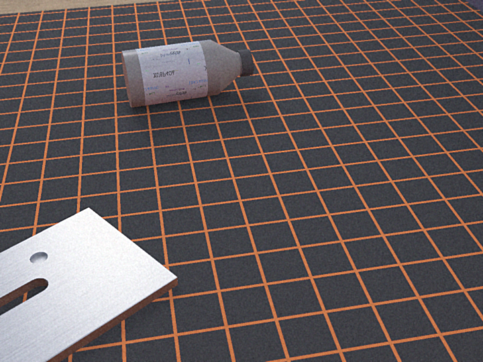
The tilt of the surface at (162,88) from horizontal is 88 deg.
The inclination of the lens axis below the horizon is 35 deg.
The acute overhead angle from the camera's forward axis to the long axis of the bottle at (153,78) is 75 deg.
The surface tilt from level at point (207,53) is 35 deg.
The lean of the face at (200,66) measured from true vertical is 31 deg.
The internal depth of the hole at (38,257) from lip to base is 3mm.
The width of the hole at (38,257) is 14mm.
